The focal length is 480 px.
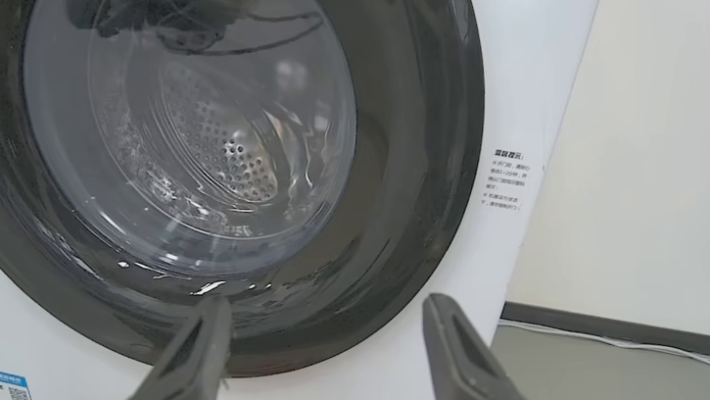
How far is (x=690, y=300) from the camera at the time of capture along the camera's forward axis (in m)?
1.252

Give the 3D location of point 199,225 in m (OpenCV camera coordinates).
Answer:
(-0.161, 0.026, 0.489)

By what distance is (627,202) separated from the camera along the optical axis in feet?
3.861

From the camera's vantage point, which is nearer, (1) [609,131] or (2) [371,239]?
(2) [371,239]

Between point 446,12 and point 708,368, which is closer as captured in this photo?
point 446,12

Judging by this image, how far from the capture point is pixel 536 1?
1.216ft

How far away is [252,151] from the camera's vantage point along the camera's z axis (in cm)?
48.0

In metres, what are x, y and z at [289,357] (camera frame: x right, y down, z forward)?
(-0.066, 0.159, 0.466)

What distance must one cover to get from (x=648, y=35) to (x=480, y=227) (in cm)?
85.8

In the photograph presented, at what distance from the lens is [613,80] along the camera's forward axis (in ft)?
3.566

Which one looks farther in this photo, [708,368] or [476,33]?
[708,368]

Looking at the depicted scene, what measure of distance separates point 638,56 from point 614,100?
92 mm

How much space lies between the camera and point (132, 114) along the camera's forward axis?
47.8 centimetres

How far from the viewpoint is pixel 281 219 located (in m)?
0.478

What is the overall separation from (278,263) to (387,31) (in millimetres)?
225

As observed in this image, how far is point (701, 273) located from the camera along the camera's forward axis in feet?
3.995

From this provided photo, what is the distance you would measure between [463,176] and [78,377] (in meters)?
0.520

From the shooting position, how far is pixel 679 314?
127.0 cm

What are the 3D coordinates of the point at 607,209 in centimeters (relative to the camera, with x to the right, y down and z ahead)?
(59.7, 2.6, 119.0)

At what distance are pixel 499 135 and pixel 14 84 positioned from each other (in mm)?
446

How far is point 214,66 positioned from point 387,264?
241 mm
